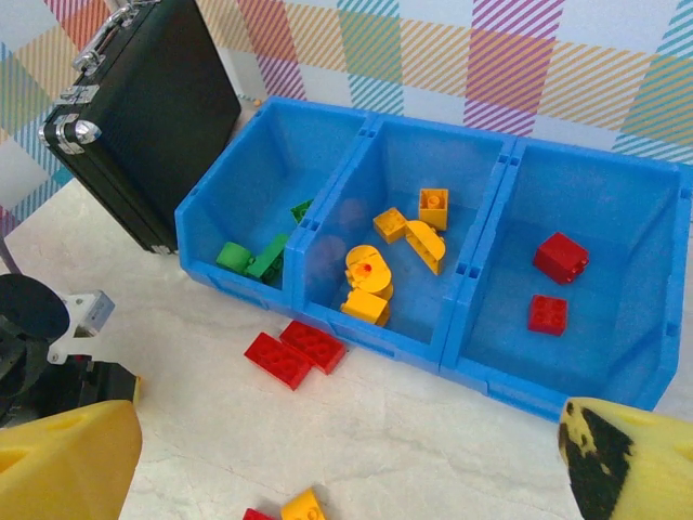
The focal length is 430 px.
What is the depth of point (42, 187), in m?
0.735
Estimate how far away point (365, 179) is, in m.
0.469
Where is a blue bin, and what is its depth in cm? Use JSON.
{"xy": [493, 374], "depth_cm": 35.5}
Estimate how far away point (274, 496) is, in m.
0.386
